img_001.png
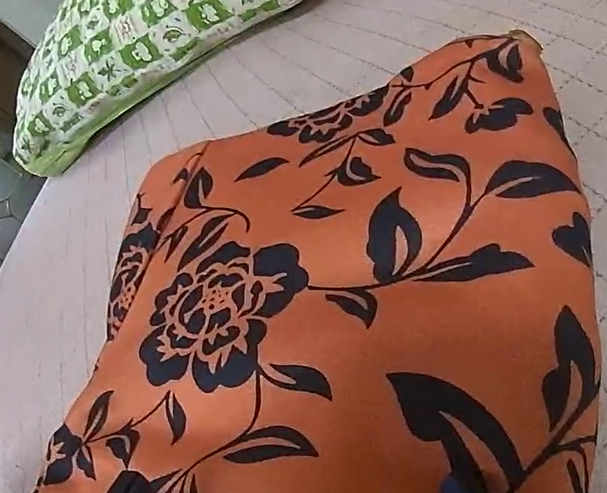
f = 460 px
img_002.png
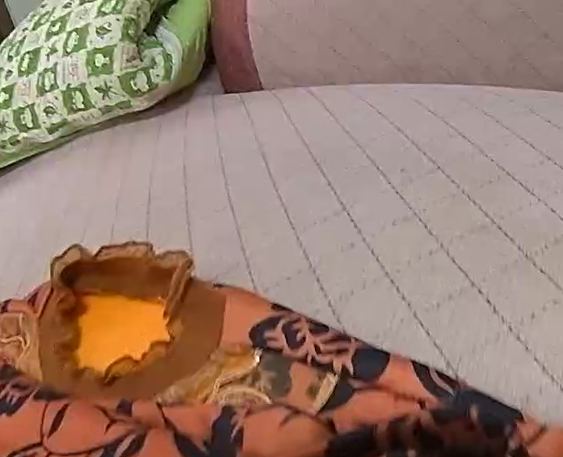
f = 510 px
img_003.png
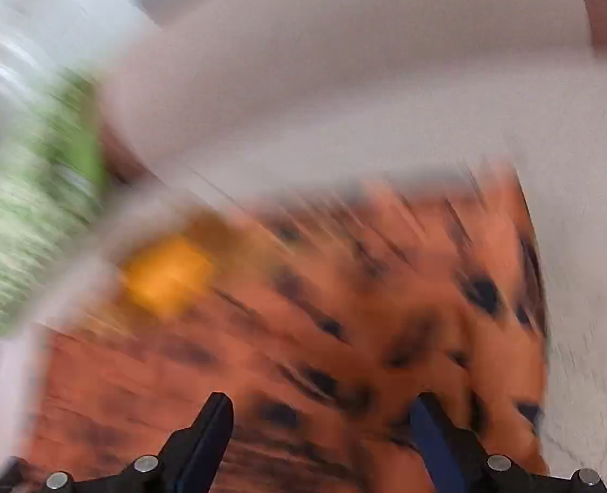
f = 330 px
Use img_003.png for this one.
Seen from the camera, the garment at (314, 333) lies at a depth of 15.8 cm.
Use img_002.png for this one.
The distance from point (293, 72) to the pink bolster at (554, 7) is 29.1 cm.
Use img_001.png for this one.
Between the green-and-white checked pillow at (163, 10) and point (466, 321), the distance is 48.3 cm.
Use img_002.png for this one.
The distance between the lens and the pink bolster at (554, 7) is 39.1 cm.
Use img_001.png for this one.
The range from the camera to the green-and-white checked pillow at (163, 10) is 45.5 cm.
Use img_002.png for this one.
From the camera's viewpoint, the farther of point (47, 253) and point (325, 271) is point (47, 253).
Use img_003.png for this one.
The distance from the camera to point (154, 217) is 39.9 cm.
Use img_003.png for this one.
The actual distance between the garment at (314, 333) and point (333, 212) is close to 8.5 cm.
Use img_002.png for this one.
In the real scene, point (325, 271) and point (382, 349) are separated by 7.8 cm, point to point.
